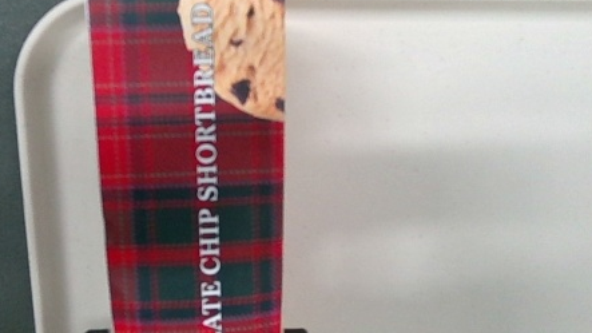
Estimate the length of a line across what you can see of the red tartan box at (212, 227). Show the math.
True size ≈ 4.2 cm
Edges: (106, 229), (281, 227)
Size in pixels = √((281 - 106)² + (229 - 227)²) = 175 px
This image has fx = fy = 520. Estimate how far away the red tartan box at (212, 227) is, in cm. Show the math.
Distance from the camera = focal length × true size / size in pixels = 520 × 4.2 / 175 = 12.5 cm
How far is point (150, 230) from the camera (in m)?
0.12
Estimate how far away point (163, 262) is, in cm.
12.5
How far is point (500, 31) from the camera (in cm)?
19.7
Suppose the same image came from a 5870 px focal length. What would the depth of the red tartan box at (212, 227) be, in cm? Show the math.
Distance from the camera = focal length × true size / size in pixels = 5870 × 4.2 / 175 = 140.9 cm
